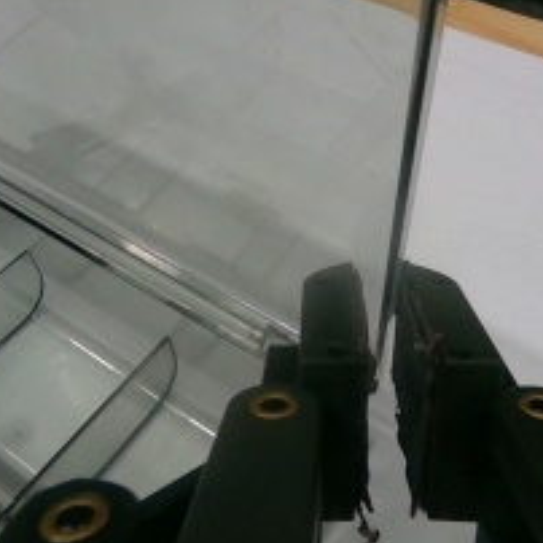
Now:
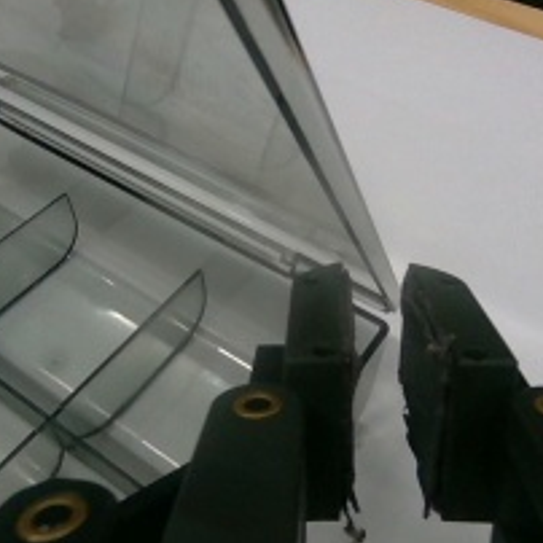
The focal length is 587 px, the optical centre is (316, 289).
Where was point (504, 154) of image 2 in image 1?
[497, 186]
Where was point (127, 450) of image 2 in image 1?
hidden
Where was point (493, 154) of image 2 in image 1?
[486, 186]
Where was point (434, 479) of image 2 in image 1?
on the gripper
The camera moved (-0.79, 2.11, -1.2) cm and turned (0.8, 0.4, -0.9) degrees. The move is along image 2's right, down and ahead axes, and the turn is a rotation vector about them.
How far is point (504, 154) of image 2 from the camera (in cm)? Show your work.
Same point in image 1: (497, 186)
Lens distortion: small
Without the rotation = (497, 186) rotated by (-0.8, -0.4, 0.9) degrees = (494, 197)
Shift in y = 197 - 154 = 43 px
Pixels from centre = 197 - 289 = -92 px
Depth = (focal length × move down - pixels from centre × move ahead) / shift = (587 × 2.11 - (-92) × (-1.2)) / 43 = (1238.57 - 110.4) / 43 = 1128.17 / 43 = 26.2 cm
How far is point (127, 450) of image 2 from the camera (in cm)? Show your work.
Same point in image 1: hidden, so can't triangulate
Depth ≈ 16.6 cm
